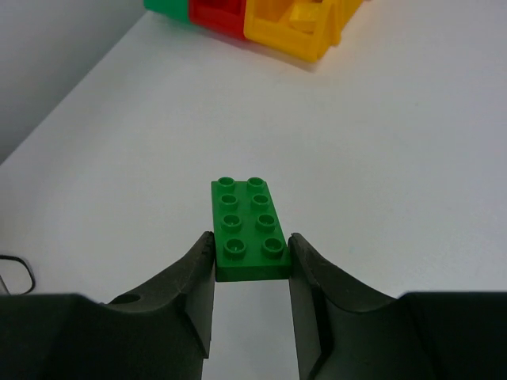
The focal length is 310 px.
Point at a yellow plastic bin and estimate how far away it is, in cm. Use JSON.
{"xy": [319, 20], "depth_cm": 36.5}
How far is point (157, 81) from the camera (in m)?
0.51
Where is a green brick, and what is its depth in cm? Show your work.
Pixel: (252, 252)
Endpoints: (214, 230), (280, 226)
Size in the image = √((280 - 214)² + (230 - 226)²) = 66 px
Actual size ≈ 3.0 cm
Distance from the camera = focal length · actual size / size in the image = 310 · 3.0 / 66 = 14.1 cm
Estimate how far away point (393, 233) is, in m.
0.31
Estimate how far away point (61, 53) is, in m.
0.59
